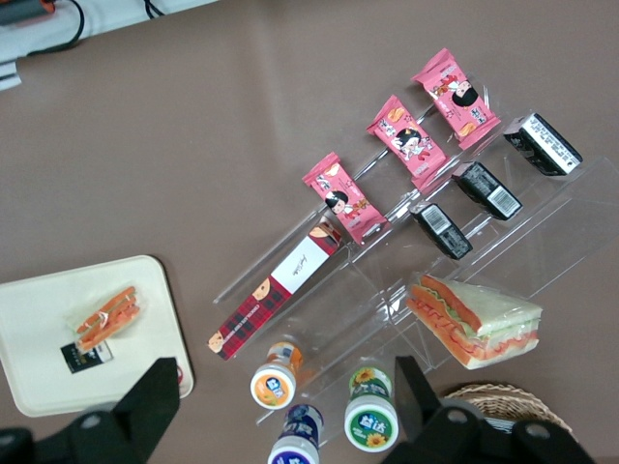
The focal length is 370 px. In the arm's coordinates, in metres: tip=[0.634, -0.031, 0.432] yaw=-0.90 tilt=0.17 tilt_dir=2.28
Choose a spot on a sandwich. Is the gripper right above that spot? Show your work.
Sandwich: at (486, 328)
Going straight down, the gripper lands at: (352, 233)
Gap right in the image ≈ 0.131 m
Gap up in the image ≈ -0.059 m
Image right, in the arm's axes = (cos(yaw), sin(yaw)) = (cos(-0.90), sin(-0.90)) = (0.622, -0.783)
Image up, in the arm's axes = (-sin(yaw), cos(yaw)) = (0.783, 0.622)
Move = gap right × image right + gap up × image up = 0.131 × (0.622, -0.783) + (-0.059) × (0.783, 0.622) = (0.035, -0.139) m
New position = tip + move = (0.634, -0.031) + (0.035, -0.139) = (0.669, -0.170) m
Length of the move = √(0.035² + (-0.139)²) = 0.143 m
Lined up (within 0.02 m)? 0.143 ≥ 0.02, so no
